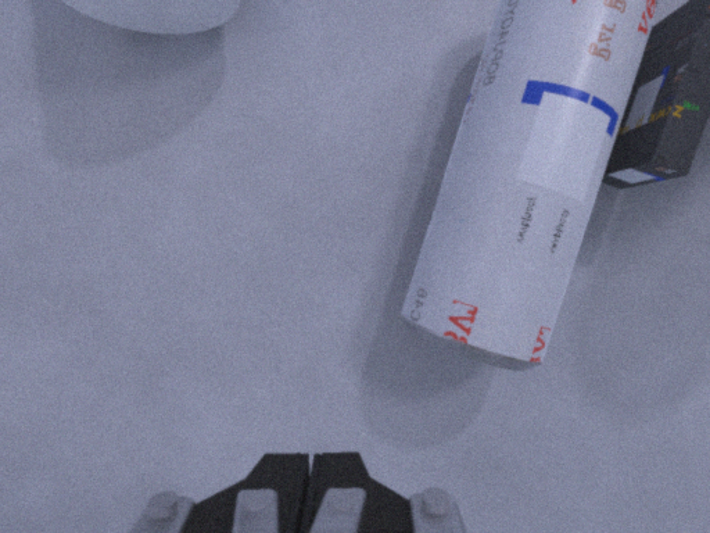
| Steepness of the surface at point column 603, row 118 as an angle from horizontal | 29° |
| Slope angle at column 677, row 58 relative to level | 90° |
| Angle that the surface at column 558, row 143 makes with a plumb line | 89° |
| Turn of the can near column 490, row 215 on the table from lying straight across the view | 73° |
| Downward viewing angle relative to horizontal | 87° |
